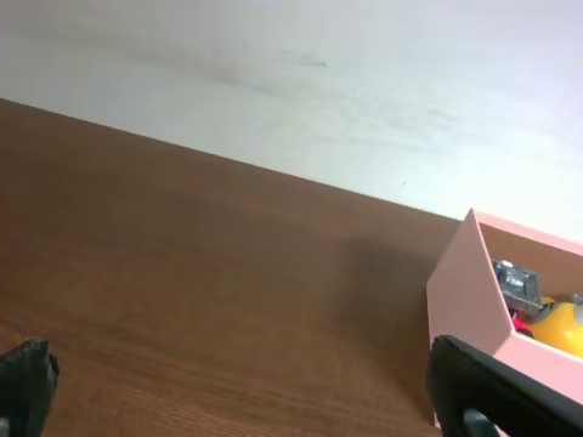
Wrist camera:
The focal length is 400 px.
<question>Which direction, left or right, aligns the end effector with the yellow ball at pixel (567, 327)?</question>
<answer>right</answer>
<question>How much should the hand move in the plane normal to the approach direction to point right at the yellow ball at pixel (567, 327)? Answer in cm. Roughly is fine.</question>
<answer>25 to the right, then 14 down</answer>
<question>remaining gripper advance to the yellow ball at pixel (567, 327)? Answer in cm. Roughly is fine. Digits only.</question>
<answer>17</answer>
